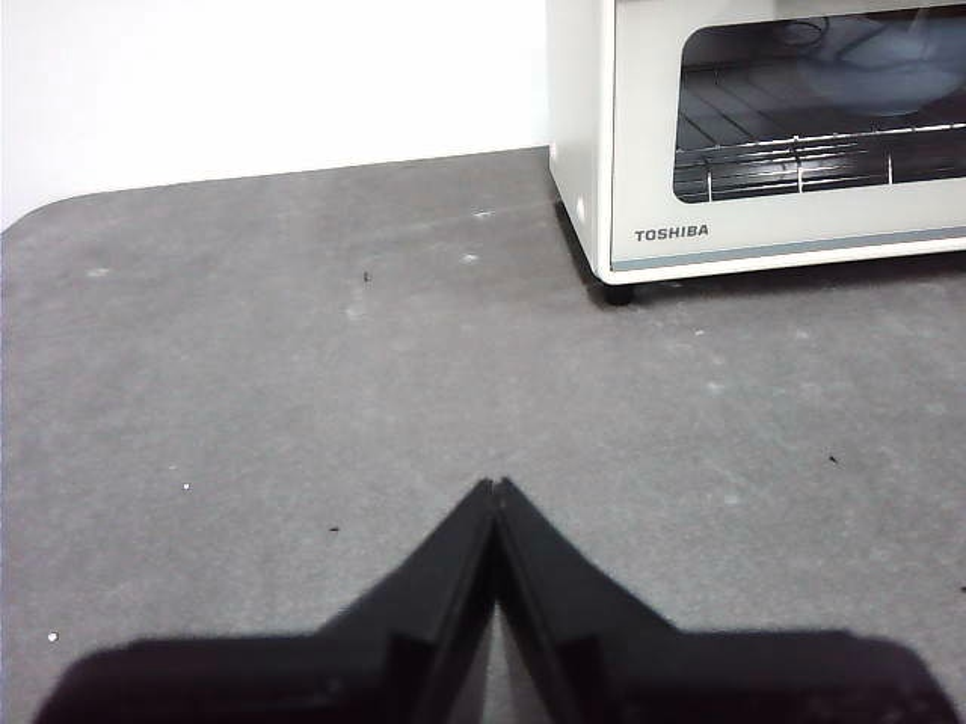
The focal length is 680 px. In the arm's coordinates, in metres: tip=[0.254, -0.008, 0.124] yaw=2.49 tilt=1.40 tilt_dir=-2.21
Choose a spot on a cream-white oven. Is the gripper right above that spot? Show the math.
Cream-white oven: pixel (661, 165)
Where the gripper would land: below the image
Gap right in the image ≈ 0.087 m
Gap up in the image ≈ 0.263 m
Image right, in the arm's axes = (cos(yaw), sin(yaw)) = (cos(2.49), sin(2.49)) = (-0.795, 0.606)
Image up, in the arm's axes = (-sin(yaw), cos(yaw)) = (-0.606, -0.795)
Move = gap right · image right + gap up · image up = 0.087 · (-0.795, 0.606) + 0.263 · (-0.606, -0.795) = (-0.229, -0.156) m
Goal = tip + move = (0.254, -0.008) + (-0.229, -0.156) = (0.025, -0.164) m
Distance to move = √((-0.229)² + (-0.156)²) = 0.277 m
Lined up (within 0.02 m)? 0.277 ≥ 0.02, so no
